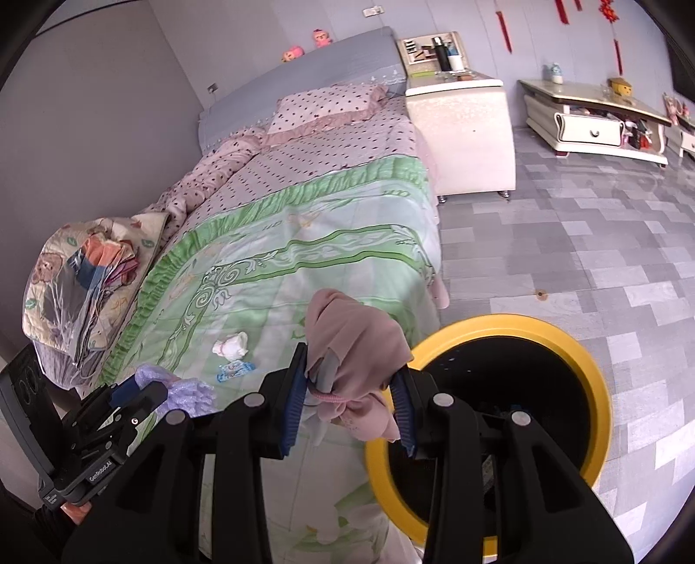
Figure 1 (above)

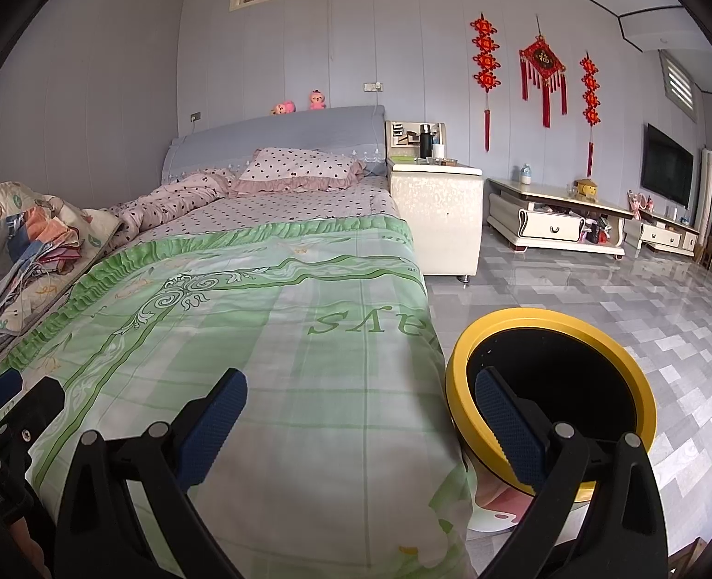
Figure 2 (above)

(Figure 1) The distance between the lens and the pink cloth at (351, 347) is 4 in.
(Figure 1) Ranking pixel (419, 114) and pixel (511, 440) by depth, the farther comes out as pixel (419, 114).
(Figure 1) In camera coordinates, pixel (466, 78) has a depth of 33 in.
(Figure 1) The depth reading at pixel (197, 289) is 26 in.
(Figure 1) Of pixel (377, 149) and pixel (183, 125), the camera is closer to pixel (377, 149).
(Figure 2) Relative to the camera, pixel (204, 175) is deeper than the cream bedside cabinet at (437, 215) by 12 in.
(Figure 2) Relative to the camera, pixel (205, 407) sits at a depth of 3 in.
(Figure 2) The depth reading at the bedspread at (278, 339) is 14 in.
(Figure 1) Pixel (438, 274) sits 25 in from the camera.
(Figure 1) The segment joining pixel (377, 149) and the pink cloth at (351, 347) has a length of 36 in.
